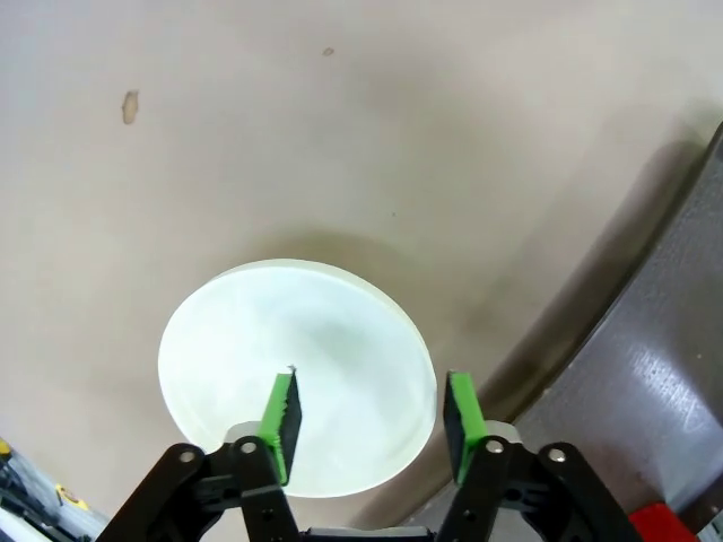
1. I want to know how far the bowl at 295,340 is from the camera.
17.3 cm
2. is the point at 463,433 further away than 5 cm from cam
Yes
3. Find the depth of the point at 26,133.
17.5 cm
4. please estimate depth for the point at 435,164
17.1 cm
